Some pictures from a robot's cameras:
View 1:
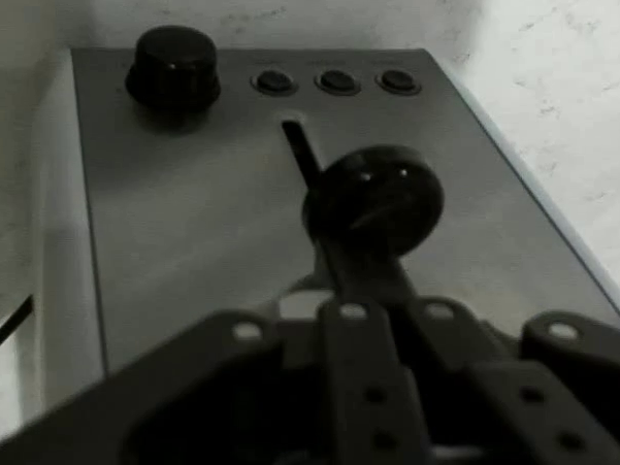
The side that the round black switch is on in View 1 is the left.
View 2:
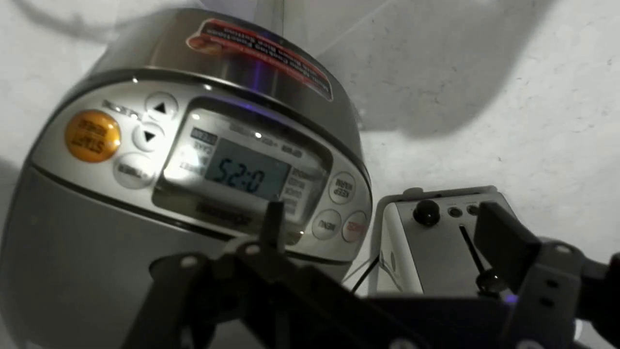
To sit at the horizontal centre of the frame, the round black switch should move left.
